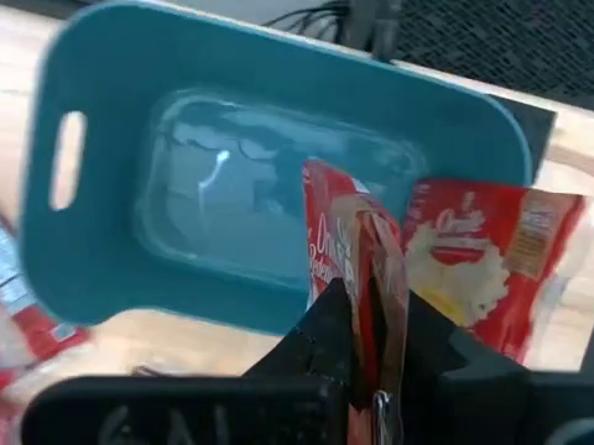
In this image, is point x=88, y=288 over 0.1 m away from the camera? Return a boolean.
true
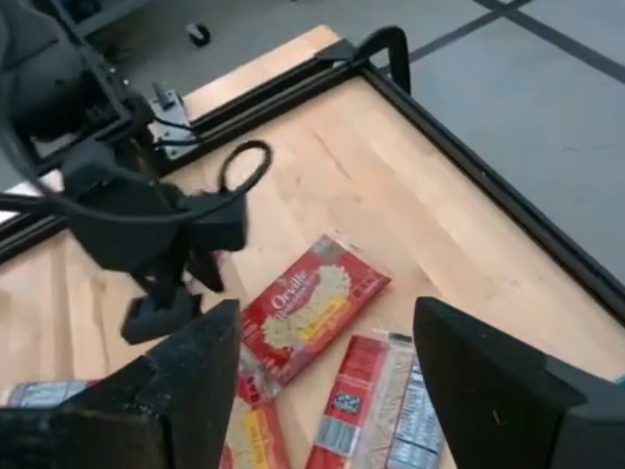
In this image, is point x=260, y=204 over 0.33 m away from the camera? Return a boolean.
true
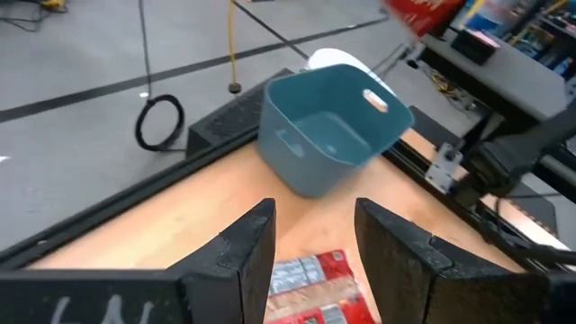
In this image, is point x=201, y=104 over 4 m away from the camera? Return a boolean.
false
